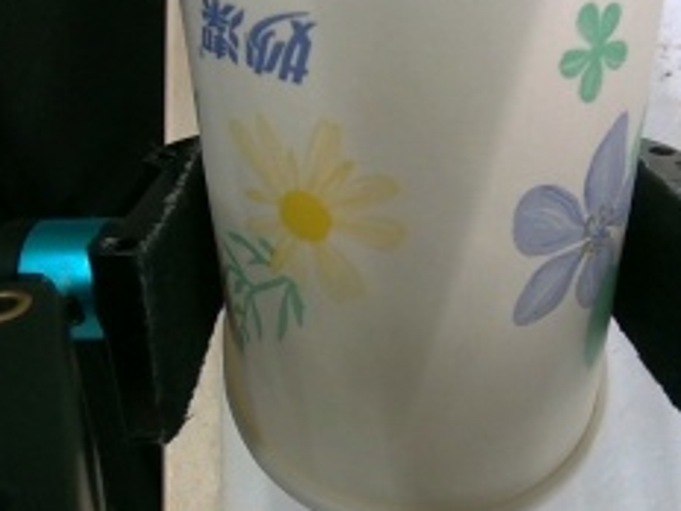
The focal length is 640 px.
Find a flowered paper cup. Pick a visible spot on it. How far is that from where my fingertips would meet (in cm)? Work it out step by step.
Where the fingertips would meet: pixel (407, 250), depth ≈ 11.2 cm
Flowered paper cup: pixel (412, 189), depth ≈ 7.0 cm
Forward = object depth - fingertip depth = 7.0 - 11.2 = -4.2 cm
Right of the fingertips ≈ -0.3 cm
Down from the fingertips ≈ -0.9 cm
Total distance = √(forward² + right² + down²) = √((-4.2)² + (-0.3)² + (-0.9)²) = 4.3 cm
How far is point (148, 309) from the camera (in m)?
0.077
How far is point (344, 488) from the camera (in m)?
0.092
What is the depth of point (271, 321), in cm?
8.5
